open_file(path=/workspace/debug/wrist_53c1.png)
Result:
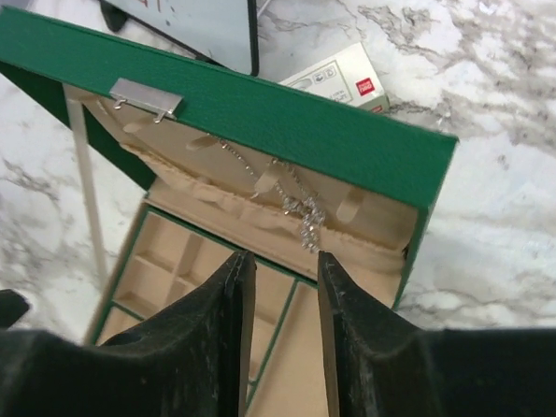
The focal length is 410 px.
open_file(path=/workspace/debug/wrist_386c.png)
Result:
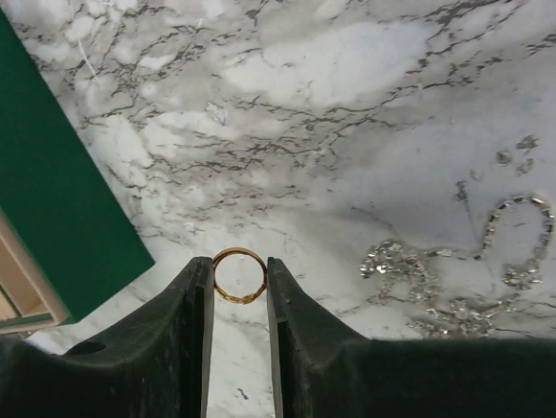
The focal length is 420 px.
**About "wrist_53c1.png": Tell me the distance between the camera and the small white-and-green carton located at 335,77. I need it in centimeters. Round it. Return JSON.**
{"value_cm": 34}

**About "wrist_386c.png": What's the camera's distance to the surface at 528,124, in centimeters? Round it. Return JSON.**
{"value_cm": 12}

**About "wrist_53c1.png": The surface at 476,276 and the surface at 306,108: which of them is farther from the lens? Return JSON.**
{"value": "surface at 476,276"}

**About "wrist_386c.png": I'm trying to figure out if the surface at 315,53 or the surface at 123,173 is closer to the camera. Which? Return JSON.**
{"value": "surface at 315,53"}

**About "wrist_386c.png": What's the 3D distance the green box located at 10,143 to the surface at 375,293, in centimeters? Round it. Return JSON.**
{"value_cm": 19}

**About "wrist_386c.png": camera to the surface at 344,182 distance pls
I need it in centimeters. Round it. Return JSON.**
{"value_cm": 16}

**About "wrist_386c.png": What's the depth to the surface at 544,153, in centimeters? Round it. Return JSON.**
{"value_cm": 12}

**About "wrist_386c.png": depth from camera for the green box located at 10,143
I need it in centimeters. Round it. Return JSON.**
{"value_cm": 20}

